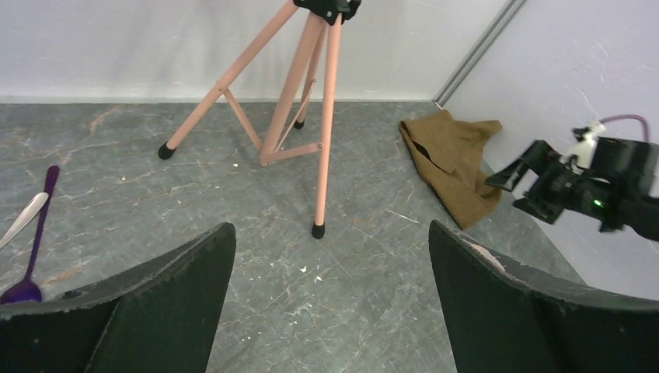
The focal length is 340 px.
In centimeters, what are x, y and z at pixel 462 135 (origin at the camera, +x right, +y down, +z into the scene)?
(32.9, -13.4, 86.4)

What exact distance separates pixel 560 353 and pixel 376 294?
0.46 meters

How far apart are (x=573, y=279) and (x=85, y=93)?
979 millimetres

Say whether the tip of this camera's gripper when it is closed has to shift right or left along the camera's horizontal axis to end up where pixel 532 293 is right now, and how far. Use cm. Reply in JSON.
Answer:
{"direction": "right", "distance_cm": 4.5}

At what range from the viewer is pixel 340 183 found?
2.007 feet

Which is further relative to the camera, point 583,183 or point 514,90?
point 514,90

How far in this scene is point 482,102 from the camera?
899 millimetres

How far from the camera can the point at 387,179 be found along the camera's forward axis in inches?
26.42

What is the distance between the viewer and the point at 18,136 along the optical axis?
436 millimetres

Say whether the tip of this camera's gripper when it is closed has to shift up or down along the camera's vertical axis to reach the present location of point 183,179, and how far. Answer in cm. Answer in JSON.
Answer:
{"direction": "up", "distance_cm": 3.0}

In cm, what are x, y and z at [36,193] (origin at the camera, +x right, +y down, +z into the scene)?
(-35.9, 0.7, 40.1)

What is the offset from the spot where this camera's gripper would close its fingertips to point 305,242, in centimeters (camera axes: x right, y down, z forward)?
(-4.2, 6.3, 35.8)

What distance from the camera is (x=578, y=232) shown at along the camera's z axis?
755 millimetres

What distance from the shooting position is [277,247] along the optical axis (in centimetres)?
48.3

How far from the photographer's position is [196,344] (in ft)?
0.35

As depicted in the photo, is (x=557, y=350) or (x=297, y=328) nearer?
(x=557, y=350)

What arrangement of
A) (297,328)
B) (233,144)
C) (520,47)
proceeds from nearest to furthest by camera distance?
(297,328), (233,144), (520,47)

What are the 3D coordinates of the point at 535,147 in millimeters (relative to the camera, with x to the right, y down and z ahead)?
(340, -69, 564)

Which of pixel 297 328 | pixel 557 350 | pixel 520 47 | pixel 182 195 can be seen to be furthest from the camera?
pixel 520 47

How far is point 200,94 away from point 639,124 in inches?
33.11

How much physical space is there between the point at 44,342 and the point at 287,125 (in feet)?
2.02

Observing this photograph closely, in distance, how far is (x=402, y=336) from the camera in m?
0.47

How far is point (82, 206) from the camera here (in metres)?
0.41

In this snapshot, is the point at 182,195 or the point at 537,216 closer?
the point at 182,195

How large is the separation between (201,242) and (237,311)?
0.33m

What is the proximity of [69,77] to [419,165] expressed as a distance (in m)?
0.63

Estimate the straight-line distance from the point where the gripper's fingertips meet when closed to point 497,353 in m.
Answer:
0.08
